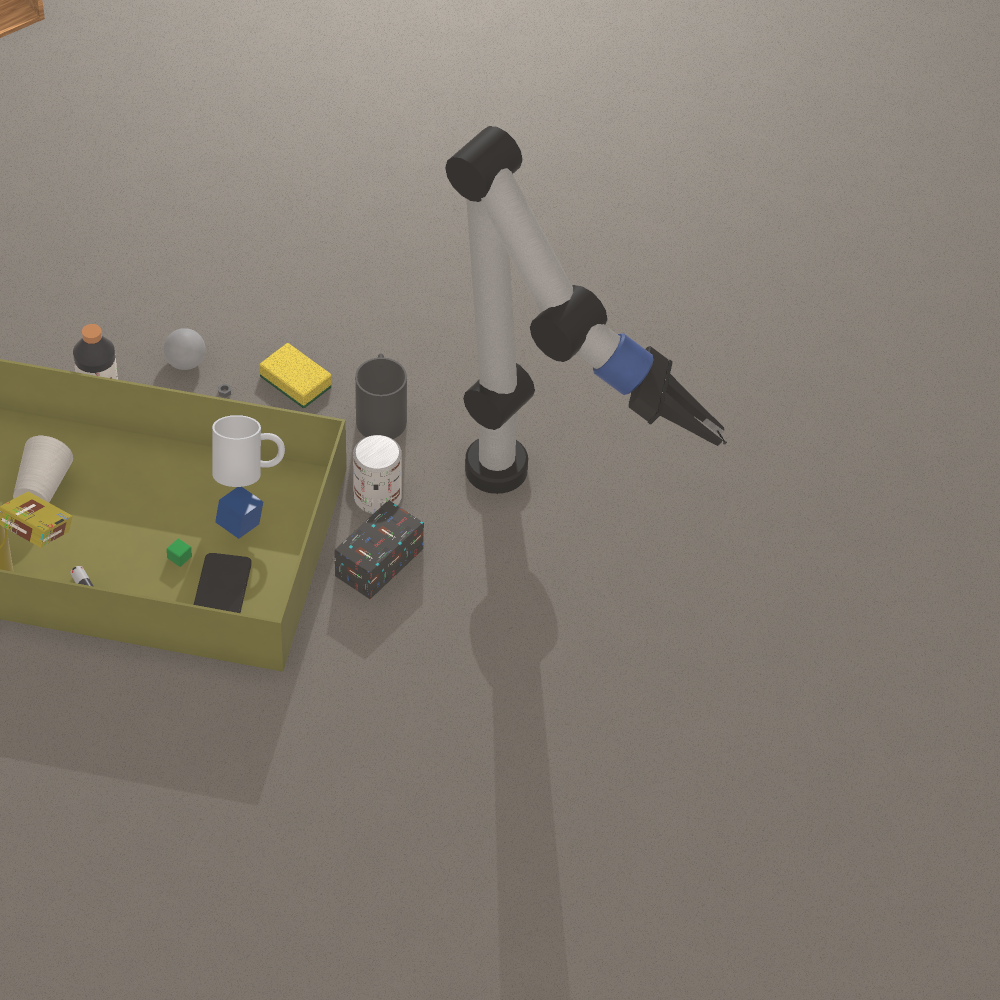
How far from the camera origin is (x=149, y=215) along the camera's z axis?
5.157 metres

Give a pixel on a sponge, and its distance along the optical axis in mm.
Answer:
[295,375], 4899 mm

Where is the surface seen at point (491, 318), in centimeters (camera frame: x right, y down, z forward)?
(-1.2, -26.7, 452.5)

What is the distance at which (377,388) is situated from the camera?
4.877 meters

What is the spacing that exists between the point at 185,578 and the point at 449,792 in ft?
1.820

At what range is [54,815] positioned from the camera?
4.402 meters

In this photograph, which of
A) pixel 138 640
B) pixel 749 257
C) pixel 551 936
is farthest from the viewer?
pixel 749 257

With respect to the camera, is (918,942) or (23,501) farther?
(23,501)

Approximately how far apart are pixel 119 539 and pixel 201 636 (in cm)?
26.4

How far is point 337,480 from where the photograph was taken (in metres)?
4.753

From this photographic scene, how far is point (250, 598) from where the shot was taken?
4.652m

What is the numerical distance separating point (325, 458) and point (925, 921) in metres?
1.189

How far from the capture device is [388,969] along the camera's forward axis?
4257 mm

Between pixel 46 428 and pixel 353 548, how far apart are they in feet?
1.871

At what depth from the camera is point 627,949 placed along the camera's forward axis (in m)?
4.286

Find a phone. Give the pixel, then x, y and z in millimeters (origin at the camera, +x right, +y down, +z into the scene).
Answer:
(223,582), at (-418, 125, 4660)

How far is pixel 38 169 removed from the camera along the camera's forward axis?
17.123 ft

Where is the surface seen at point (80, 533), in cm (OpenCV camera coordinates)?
(-64.3, 5.1, 472.3)
